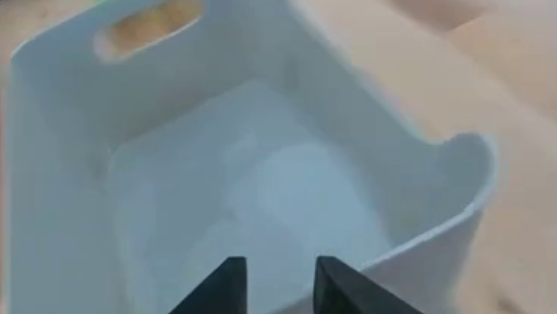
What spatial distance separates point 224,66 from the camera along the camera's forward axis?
28.4cm

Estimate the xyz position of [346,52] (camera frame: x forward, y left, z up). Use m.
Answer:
(0.306, -0.040, 0.062)

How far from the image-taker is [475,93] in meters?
0.26

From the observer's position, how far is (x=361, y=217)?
0.22m

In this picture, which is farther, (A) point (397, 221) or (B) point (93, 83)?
(B) point (93, 83)

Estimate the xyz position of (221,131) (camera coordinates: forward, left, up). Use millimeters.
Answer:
(280, 33, 14)

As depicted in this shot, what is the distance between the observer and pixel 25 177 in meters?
0.19

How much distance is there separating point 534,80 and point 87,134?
237mm

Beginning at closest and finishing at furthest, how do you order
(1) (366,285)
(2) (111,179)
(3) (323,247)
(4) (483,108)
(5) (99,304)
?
(1) (366,285), (5) (99,304), (3) (323,247), (4) (483,108), (2) (111,179)

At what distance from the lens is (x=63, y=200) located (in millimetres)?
212

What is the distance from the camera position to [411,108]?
0.26 m

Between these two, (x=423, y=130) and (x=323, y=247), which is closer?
(x=323, y=247)

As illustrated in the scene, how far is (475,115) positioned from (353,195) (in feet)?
0.24

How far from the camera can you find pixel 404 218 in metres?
0.20

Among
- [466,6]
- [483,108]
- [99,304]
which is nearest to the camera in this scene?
[99,304]

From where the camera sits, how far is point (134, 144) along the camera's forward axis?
11.52 inches

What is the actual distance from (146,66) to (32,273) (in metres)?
0.14

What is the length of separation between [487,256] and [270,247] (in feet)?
0.29

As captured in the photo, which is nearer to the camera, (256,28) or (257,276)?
(257,276)

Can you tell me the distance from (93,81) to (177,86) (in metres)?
0.05

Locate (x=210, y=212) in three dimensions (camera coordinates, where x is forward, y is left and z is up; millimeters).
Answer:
(242, 34, -28)

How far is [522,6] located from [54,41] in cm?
25.6

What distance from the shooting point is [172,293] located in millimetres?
216
